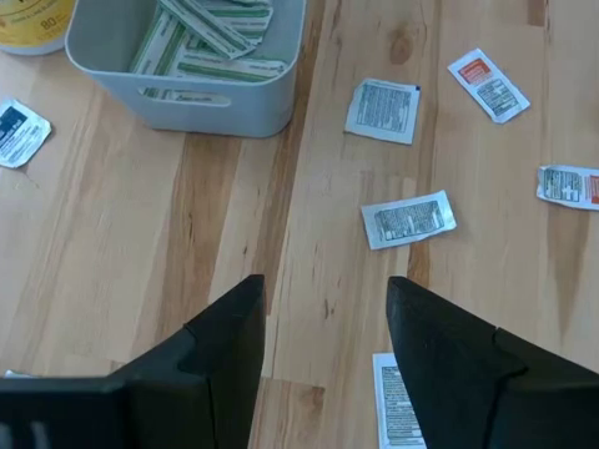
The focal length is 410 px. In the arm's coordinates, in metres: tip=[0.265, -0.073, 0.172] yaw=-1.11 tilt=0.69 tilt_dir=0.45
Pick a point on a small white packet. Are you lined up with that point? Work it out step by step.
Small white packet: at (579, 187)
Spot straight below the gripper: (308, 339)
Error right in the image ~ 0.194 m
Error up in the image ~ 0.103 m
Image right, in the arm's axes = (cos(yaw), sin(yaw)) = (cos(-1.11), sin(-1.11)) = (0.445, -0.896)
Image up, in the arm's axes = (-sin(yaw), cos(yaw)) = (0.896, 0.445)
Move = error right * image right + error up * image up = 0.194 * (0.445, -0.896) + 0.103 * (0.896, 0.445) = (0.179, -0.128) m
New position = tip + move = (0.265, -0.073) + (0.179, -0.128) = (0.444, -0.201) m
Length of the move = sqrt(0.179**2 + (-0.128)**2) = 0.220 m
Lined up (within 0.02 m)? 0.220 >= 0.02, so no
